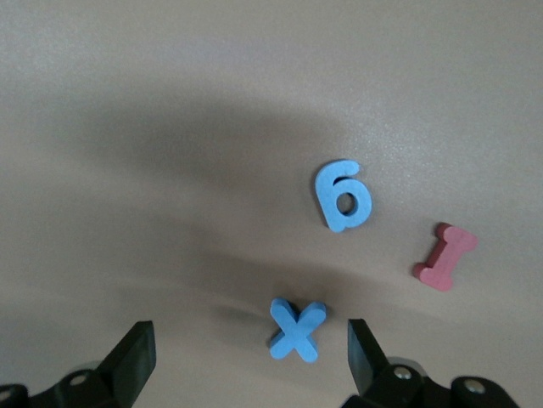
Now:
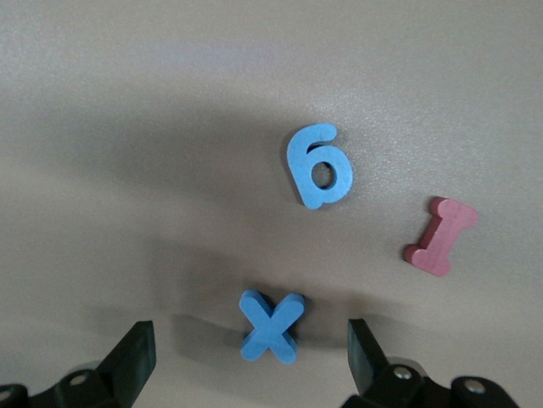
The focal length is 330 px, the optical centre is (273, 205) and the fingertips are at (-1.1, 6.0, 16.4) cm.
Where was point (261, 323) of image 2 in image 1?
[289, 327]
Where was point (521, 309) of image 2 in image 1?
[513, 320]
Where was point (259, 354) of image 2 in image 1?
[285, 353]
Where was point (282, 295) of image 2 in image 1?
[307, 302]
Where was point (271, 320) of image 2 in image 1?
[297, 324]
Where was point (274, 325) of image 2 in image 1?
[299, 330]
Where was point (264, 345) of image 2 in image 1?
[290, 346]
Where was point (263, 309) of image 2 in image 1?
[290, 315]
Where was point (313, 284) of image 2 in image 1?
[333, 294]
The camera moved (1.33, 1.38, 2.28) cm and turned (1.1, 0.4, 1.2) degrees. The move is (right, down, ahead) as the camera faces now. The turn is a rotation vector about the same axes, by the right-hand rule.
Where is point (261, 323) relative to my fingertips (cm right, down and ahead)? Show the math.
In image 1: (289, 327)
Lens distortion: small
With the camera's turn undone = (289, 327) rotated by (-1.1, -0.4, -1.2) degrees = (289, 334)
Parallax in x = 289 - 261 = 28 px
Pixels from centre = 289 - 273 = 16 px
Depth = (focal length * move right - pixels from centre * move ahead) / parallax = (330 * 1.33 - 16 * 2.28) / 28 = (438.9 - 36.48) / 28 = 402.42 / 28 = 14.4 cm
Right of the camera = (x - centre x) * depth / focal length = (261 - 273) * 14.4 / 330 = -0.5 cm
Down from the camera = (y - centre y) * depth / focal length = (323 - 205) * 14.4 / 330 = 5.1 cm
From the fingertips = (right, down, depth) - fingertips = (-0.5, 5.1, 14.4) - (-1.1, 6.0, 16.4) = (0.6, -0.9, -2.0) cm
Is that point where the fingertips would close? maybe
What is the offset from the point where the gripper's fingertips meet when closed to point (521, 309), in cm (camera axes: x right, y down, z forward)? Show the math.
In image 1: (513, 320)
Lens distortion: small, but the point shifts too little to triangulate reliably
Estimated depth ≈ 14.7 cm
Right of the camera ≈ 11.2 cm
Down from the camera ≈ 4.7 cm
From the fingertips = (right, down, depth) - fingertips = (11.2, 4.7, 14.7) - (-1.1, 6.0, 16.4) = (12.3, -1.3, -1.7) cm
Is that point where the fingertips would close? no
